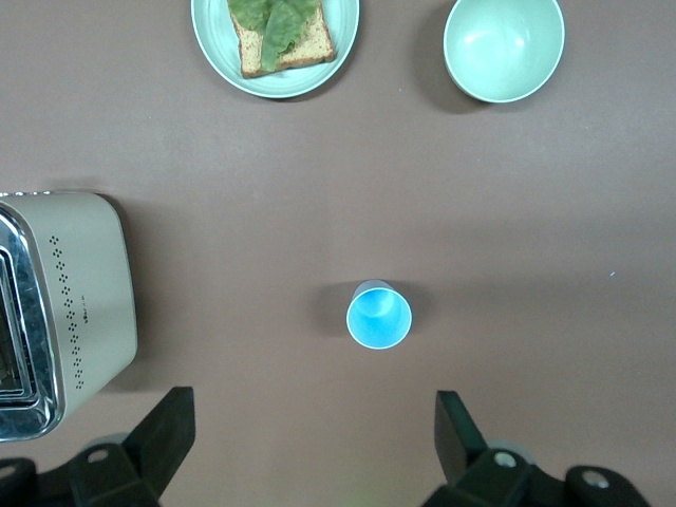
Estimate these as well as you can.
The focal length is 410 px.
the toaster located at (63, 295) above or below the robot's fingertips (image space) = above
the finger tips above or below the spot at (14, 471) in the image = above
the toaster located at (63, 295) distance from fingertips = 37.5 cm
